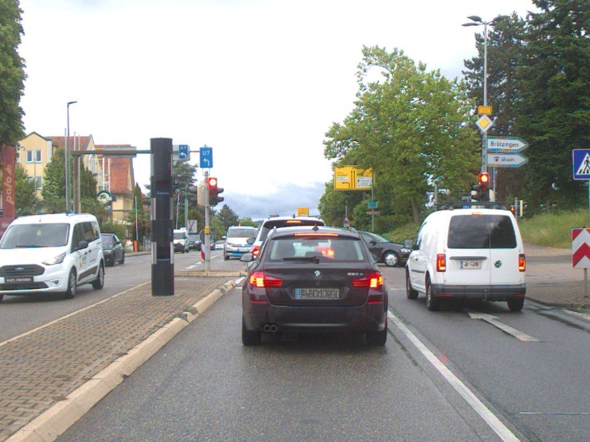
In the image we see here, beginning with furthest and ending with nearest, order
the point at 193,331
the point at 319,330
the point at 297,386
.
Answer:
the point at 193,331 → the point at 319,330 → the point at 297,386

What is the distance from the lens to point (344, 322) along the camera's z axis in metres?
10.1

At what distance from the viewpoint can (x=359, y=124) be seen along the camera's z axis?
60727 mm

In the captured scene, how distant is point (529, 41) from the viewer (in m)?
65.9

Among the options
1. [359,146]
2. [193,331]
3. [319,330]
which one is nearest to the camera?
[319,330]

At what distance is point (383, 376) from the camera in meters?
8.99

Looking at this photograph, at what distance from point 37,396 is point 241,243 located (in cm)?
3596

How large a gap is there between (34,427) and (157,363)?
357cm

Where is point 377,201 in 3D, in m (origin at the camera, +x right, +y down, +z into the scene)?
(6.78, -1.52, 70.61)

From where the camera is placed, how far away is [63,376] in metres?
8.23

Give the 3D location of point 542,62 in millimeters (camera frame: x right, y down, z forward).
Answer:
(18667, -11384, 64988)

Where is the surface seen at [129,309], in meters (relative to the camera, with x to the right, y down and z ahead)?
(-2.82, 1.43, 14.87)

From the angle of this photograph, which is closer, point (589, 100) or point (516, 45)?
point (589, 100)

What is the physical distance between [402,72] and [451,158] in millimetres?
6506

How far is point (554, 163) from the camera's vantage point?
209 ft

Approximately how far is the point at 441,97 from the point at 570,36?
14589mm

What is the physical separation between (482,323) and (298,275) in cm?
465

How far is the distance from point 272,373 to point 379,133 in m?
54.9

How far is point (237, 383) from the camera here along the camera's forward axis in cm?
851

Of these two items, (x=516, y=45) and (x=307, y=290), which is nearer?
(x=307, y=290)

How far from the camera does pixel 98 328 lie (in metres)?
11.9

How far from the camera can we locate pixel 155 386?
8452 millimetres

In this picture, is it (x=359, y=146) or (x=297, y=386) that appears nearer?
(x=297, y=386)
